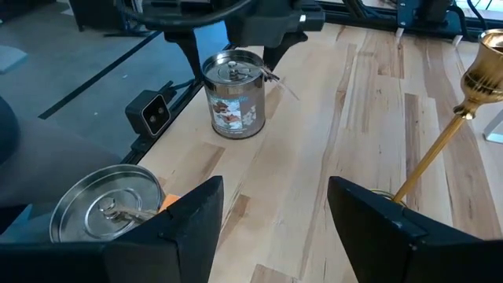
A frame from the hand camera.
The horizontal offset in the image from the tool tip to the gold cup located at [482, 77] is 10.7 cm to the right.
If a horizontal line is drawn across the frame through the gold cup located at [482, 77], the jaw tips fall below it.
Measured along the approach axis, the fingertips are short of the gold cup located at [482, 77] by 3.9 cm.
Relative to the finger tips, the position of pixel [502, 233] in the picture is lower.
